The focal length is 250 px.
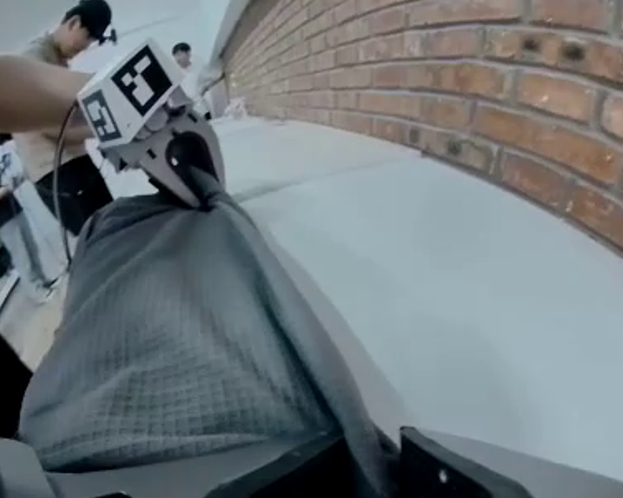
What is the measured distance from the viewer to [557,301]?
0.462ft

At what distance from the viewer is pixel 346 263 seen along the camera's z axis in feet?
0.735

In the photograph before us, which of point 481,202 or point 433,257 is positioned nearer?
point 433,257

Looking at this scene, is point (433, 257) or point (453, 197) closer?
point (433, 257)

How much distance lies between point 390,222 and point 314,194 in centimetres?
13.4

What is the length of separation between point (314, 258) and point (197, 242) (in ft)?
0.381

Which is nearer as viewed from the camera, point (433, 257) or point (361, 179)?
point (433, 257)

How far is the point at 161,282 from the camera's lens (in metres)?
0.207

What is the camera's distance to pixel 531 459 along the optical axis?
71 millimetres

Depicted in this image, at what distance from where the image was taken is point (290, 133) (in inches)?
32.82

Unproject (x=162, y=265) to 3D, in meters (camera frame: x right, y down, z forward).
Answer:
(-0.138, 0.010, 0.226)

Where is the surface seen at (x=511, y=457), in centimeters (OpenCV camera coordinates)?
(10.6, 11.1, 7.6)

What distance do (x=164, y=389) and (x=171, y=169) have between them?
240 mm

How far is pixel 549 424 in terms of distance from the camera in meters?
0.075

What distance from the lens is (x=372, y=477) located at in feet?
0.242

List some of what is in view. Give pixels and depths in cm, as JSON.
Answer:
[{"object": "cloth", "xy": [175, 335], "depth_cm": 16.4}]

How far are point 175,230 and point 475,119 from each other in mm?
447

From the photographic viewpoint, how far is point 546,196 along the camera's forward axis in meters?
0.260
